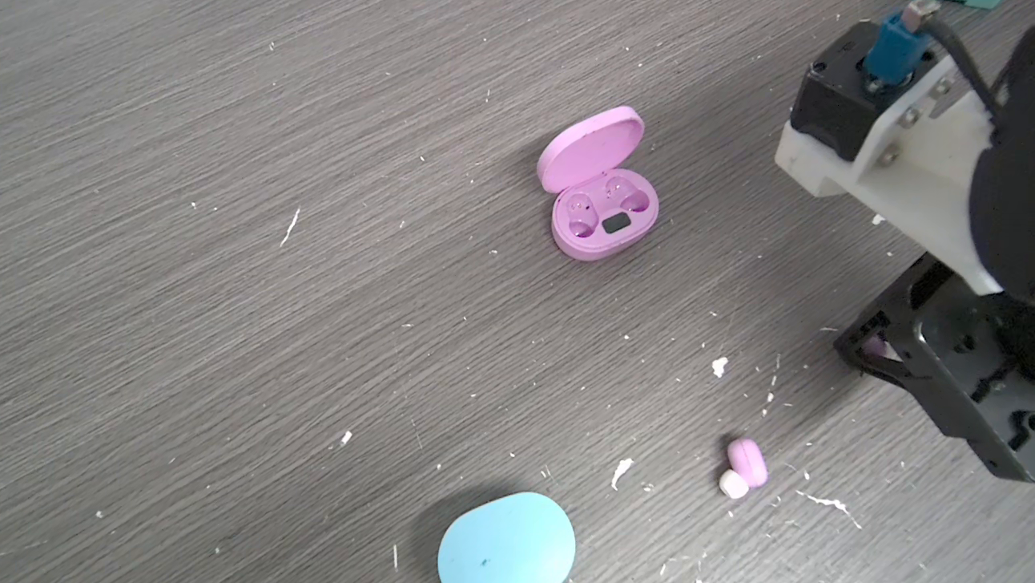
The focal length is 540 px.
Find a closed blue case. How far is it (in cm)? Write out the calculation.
Position in the image: (505, 552)
Endpoints: (439, 581), (572, 526)
Apparent size = √((572 - 439)² + (581 - 526)²) = 144 px
Actual size ≈ 5.9 cm
Depth = focal length × actual size / apparent size = 540 × 5.9 / 144 = 22.1 cm
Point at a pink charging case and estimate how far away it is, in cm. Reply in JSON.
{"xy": [602, 212], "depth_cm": 28.2}
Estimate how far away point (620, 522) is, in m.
0.252
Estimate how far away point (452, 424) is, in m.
0.264
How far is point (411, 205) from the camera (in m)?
0.305
